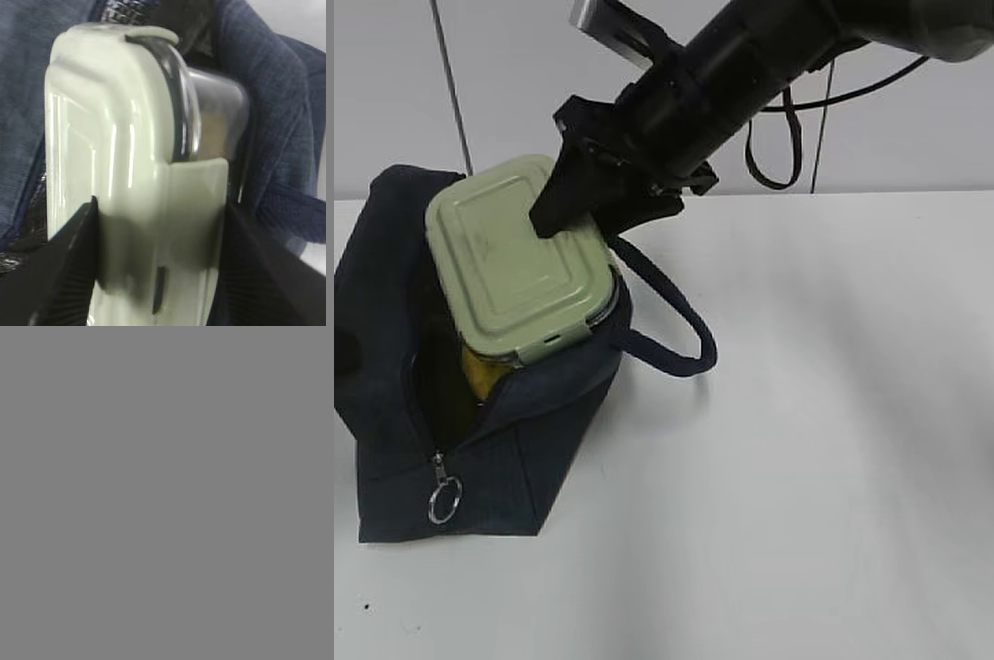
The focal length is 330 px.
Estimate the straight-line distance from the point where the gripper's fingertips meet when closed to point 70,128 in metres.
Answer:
0.048

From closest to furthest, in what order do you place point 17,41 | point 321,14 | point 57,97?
1. point 57,97
2. point 17,41
3. point 321,14

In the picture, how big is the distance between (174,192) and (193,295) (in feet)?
0.136

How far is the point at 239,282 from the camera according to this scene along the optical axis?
0.305 ft

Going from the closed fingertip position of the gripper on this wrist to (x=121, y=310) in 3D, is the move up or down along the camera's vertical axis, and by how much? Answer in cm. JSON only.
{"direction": "down", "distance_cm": 2.7}

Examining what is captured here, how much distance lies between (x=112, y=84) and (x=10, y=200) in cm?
14.3

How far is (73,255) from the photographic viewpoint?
8.3cm

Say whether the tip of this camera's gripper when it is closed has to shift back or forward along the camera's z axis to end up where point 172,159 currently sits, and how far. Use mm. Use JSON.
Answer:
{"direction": "back", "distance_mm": 31}

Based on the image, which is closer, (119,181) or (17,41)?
(119,181)

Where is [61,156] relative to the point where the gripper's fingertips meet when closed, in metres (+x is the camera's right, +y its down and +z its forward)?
(-0.041, -0.024, 0.016)

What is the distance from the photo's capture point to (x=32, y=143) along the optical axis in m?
0.198

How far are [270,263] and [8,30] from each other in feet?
0.551

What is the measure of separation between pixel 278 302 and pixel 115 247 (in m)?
0.053

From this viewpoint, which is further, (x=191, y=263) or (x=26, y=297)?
(x=191, y=263)

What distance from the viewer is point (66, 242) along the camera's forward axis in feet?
0.290

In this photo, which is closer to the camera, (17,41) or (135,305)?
(135,305)

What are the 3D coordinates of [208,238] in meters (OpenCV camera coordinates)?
(0.014, 0.024, 0.106)

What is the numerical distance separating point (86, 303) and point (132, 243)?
2.1cm

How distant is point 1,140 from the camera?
0.196m

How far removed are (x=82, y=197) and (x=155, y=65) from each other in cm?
5.9

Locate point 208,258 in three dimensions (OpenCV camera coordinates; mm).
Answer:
(15, 31, 109)

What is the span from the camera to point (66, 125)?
129 mm

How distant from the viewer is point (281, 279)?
0.073 meters

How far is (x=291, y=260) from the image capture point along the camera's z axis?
0.266 ft

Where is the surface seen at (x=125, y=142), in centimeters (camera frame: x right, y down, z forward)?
(-1.1, -0.6, 9.6)

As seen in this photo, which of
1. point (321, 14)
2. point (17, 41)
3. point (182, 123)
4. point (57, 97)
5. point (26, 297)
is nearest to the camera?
point (26, 297)

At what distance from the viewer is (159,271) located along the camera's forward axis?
0.333 ft
